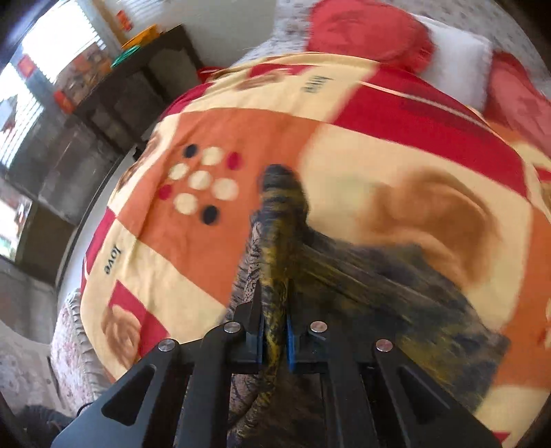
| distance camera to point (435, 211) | 0.156 meters |
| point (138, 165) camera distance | 0.397 meters |
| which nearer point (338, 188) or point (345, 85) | Point (338, 188) |
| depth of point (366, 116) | 0.224 meters |
